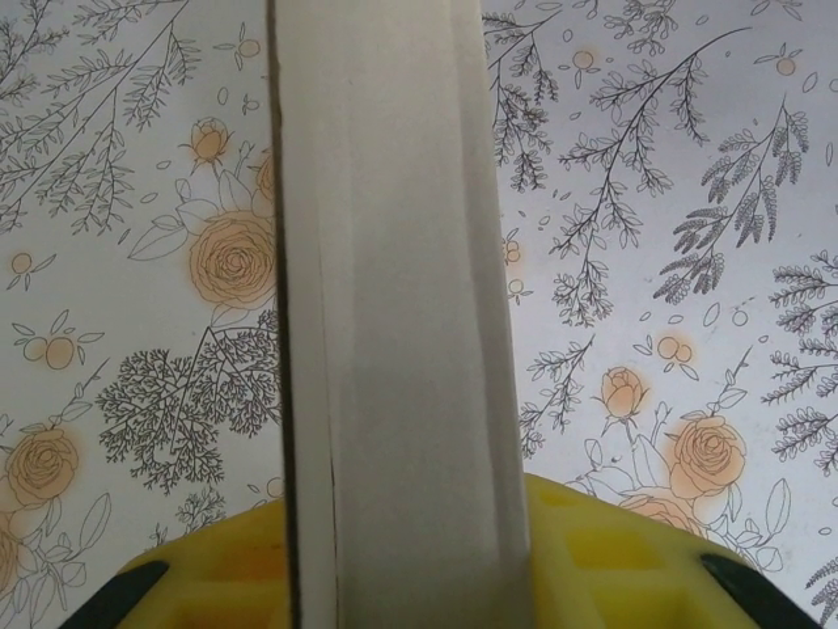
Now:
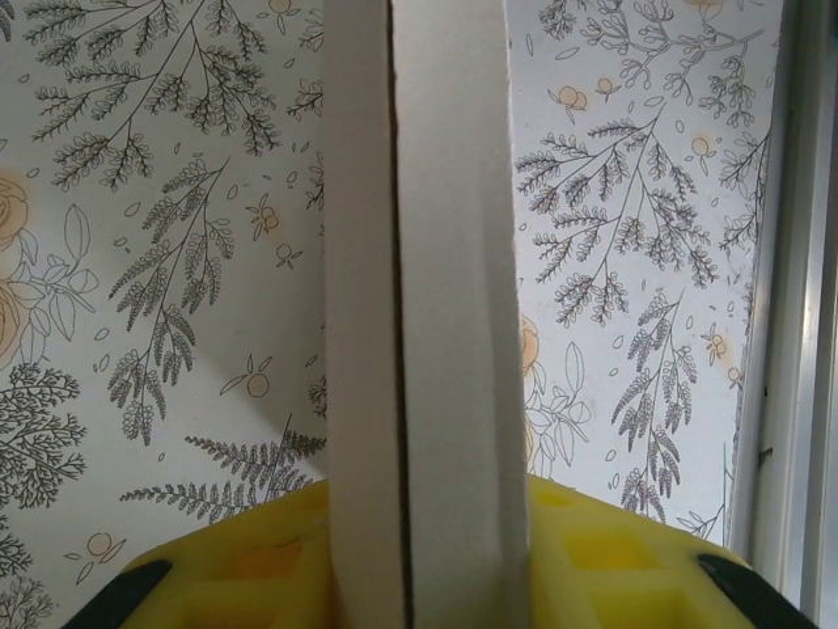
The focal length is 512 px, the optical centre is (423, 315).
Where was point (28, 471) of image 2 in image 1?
[245, 401]
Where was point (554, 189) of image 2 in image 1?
[811, 310]
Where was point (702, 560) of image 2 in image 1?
on the gripper
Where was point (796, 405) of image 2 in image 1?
out of view
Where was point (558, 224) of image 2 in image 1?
[805, 349]
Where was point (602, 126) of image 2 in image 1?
out of view
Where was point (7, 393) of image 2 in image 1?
[252, 330]
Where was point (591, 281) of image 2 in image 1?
[826, 421]
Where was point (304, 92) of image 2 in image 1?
[580, 145]
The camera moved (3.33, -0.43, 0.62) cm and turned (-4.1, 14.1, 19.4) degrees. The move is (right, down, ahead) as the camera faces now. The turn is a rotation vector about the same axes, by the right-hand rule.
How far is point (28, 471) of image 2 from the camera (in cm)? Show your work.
In image 1: (245, 401)
Lens distortion: small
Corrected for the turn = (245, 401) rotated by (4.1, -14.1, -19.4) degrees = (133, 454)
Disparity in x = 133 − 28 = 105 px
Pixels from centre = 133 − 423 = -290 px
Depth = (focal length × move right − pixels from centre × move ahead) / disparity = (512 × 3.33 − (-290) × 0.62) / 105 = (1704.96 − (-179.8)) / 105 = 1884.76 / 105 = 18.0 cm
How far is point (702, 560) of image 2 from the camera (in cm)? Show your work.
In image 1: it moves with the camera, so can't triangulate
Estimated depth ≈ 6.2 cm
